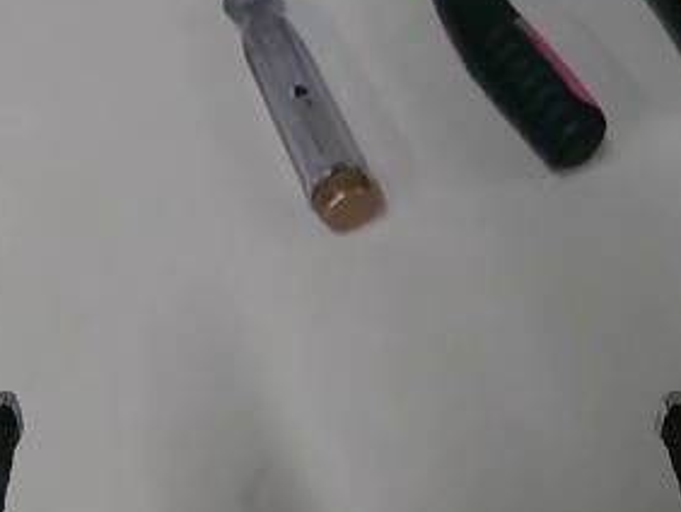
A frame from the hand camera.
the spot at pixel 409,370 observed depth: 7.0 in
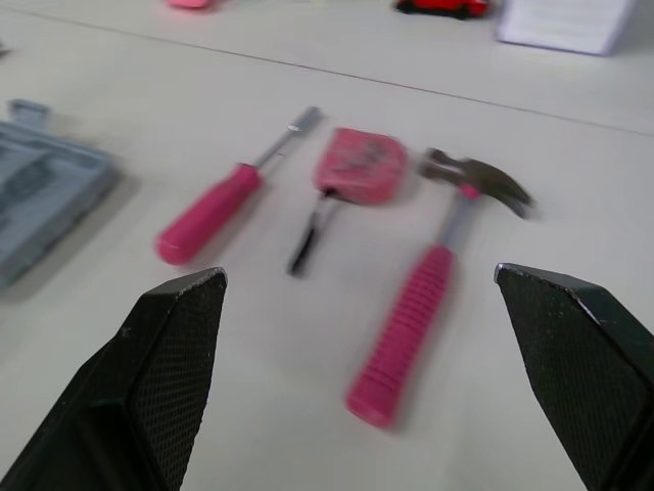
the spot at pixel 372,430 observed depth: 6.8 in
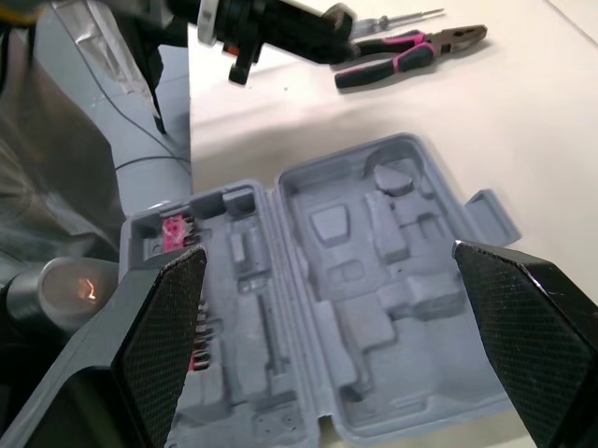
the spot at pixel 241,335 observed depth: 9.2 in
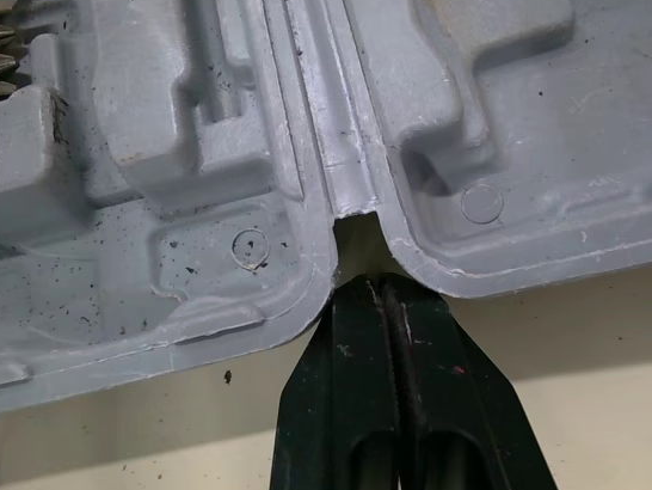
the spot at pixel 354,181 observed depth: 3.3 in
